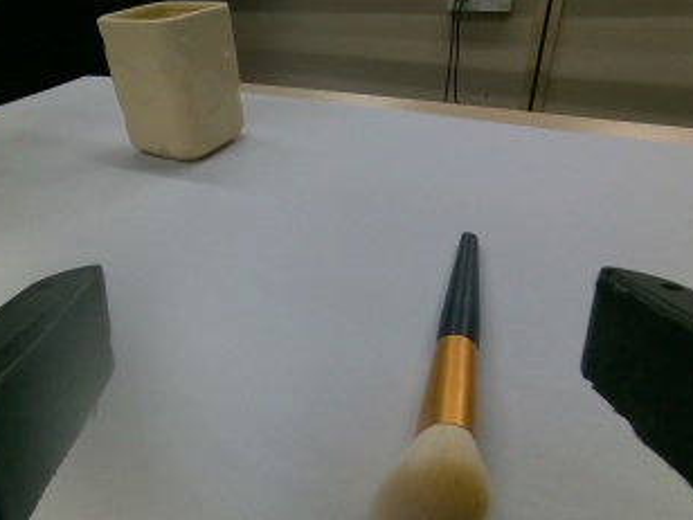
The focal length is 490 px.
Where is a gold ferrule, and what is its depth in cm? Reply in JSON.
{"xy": [448, 408], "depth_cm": 16.4}
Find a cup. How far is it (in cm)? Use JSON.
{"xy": [167, 39], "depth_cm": 33.9}
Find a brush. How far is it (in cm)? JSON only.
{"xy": [435, 487], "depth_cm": 13.5}
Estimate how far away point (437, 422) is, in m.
0.16
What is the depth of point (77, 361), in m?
0.07
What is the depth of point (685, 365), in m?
0.07
